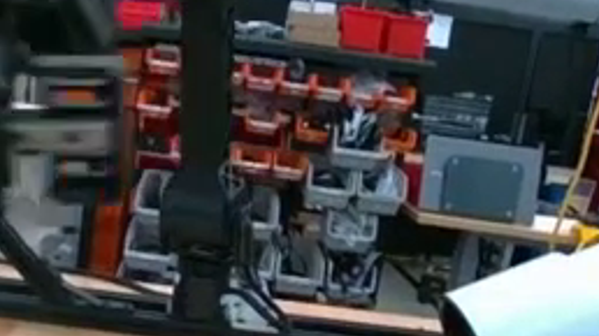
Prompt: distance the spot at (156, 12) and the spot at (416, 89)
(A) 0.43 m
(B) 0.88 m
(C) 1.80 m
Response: B

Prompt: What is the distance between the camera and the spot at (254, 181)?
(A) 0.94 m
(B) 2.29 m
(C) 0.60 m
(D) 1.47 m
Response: B

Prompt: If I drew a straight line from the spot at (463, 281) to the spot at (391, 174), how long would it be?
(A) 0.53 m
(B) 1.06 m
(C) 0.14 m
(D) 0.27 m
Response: A

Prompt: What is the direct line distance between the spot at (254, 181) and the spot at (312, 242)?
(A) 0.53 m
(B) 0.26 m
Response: B

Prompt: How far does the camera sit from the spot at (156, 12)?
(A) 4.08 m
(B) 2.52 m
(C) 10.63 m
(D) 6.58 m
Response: B

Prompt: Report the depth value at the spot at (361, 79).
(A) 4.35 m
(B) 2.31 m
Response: B

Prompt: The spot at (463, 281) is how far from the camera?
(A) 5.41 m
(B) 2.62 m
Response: B

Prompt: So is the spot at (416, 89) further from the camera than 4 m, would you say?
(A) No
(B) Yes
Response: A

